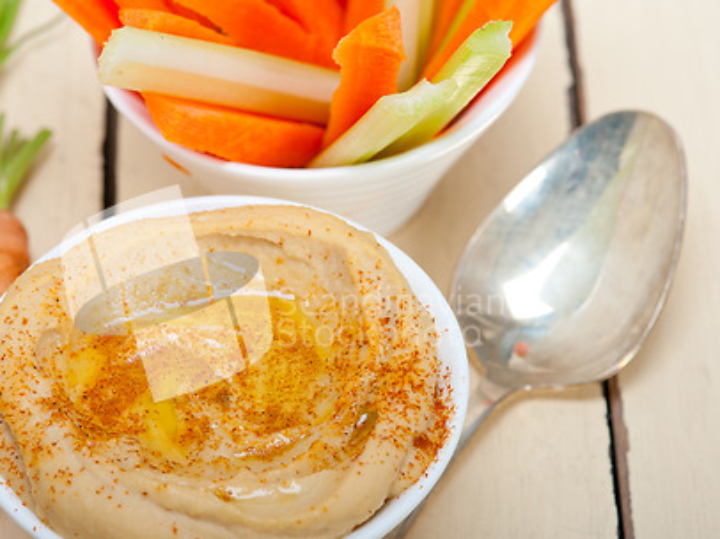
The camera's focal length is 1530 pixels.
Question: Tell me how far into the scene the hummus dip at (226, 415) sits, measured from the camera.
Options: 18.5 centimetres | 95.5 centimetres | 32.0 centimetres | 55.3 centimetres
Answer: 32.0 centimetres

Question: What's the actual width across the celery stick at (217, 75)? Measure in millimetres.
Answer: 14 millimetres

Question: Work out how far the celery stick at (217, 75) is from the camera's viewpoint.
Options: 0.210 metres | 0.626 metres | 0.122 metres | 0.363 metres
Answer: 0.363 metres

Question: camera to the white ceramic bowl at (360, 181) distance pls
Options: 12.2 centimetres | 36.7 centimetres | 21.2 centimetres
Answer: 36.7 centimetres

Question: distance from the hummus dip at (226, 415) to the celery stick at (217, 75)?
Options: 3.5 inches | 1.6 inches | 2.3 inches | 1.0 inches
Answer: 3.5 inches

